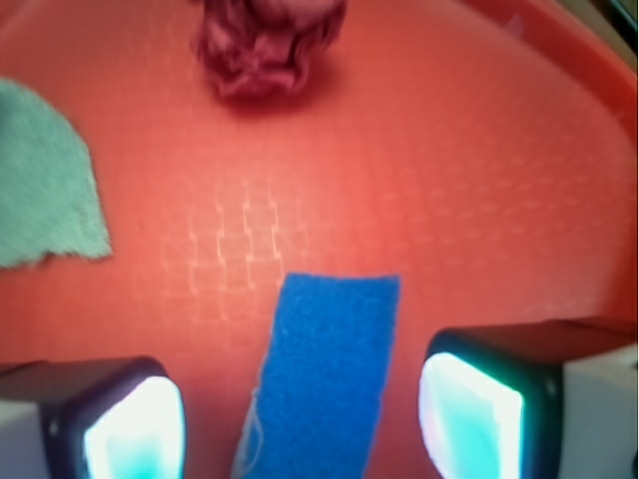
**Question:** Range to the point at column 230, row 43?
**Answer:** Approximately 9.0 centimetres

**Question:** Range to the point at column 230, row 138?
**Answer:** Approximately 10.9 centimetres

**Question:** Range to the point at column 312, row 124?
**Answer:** Approximately 11.1 centimetres

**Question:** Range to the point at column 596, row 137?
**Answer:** Approximately 11.8 centimetres

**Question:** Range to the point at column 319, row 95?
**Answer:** Approximately 11.4 centimetres

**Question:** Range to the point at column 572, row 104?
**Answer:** Approximately 12.1 centimetres

